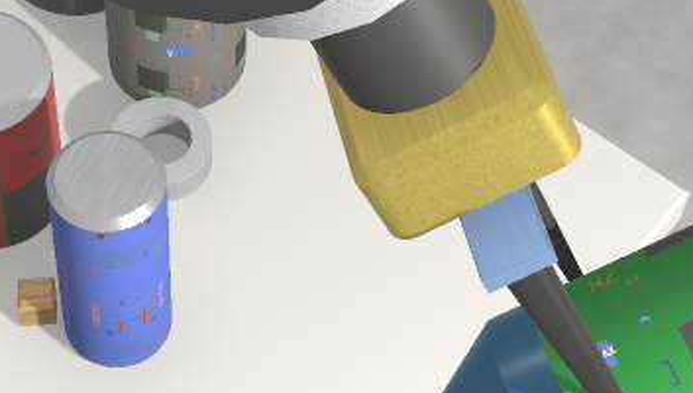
- Euclidean the bottle located at (670, 348)–pixel (654, 344): 0.5 centimetres
- farther from lens, the block located at (36, 301) or the bottle located at (670, 348): The block
- pixel (507, 297) depth estimate: 100.0 centimetres
- pixel (295, 56) distance from viewpoint: 107.4 centimetres
